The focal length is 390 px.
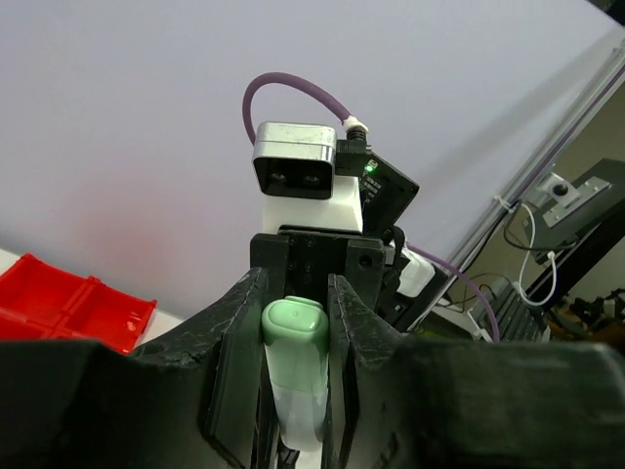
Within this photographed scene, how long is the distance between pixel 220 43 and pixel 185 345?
65.7 centimetres

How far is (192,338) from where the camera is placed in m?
0.082

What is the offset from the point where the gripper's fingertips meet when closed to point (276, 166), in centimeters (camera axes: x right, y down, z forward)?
(-1.3, -5.4, 5.2)

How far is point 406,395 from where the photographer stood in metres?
0.041

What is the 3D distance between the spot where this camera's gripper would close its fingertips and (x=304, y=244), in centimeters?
7.1

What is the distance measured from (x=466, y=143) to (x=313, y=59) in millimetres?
311

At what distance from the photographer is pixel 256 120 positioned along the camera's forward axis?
0.674 m

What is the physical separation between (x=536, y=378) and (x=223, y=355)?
0.063m

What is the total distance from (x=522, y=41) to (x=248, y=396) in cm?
72.5

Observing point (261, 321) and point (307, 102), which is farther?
point (307, 102)

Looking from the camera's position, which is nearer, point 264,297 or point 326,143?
point 264,297

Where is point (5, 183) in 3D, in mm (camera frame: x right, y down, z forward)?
(-599, -107, 740)

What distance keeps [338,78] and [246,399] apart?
2.051ft

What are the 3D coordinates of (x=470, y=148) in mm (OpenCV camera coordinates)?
(289, -165, 700)

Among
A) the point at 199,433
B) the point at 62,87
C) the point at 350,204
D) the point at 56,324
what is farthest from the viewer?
the point at 62,87

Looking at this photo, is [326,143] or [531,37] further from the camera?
[531,37]

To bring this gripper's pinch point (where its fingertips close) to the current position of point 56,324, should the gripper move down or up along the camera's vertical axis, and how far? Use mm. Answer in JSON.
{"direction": "down", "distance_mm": 120}

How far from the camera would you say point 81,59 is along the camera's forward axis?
0.643 m

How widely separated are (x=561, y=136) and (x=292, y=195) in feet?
2.182

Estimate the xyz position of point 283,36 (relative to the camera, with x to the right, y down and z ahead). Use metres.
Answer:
(-0.047, -0.326, 0.618)

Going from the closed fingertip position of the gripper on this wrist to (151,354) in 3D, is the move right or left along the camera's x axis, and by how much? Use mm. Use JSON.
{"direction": "left", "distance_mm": 23}

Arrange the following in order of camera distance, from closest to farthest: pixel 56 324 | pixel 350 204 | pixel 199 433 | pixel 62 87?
pixel 199 433
pixel 350 204
pixel 56 324
pixel 62 87

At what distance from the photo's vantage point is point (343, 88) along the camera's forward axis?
65.2 cm

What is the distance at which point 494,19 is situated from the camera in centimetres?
60.5

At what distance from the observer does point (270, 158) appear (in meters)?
0.197

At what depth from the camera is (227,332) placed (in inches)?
3.38

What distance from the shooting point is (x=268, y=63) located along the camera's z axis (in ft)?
2.089
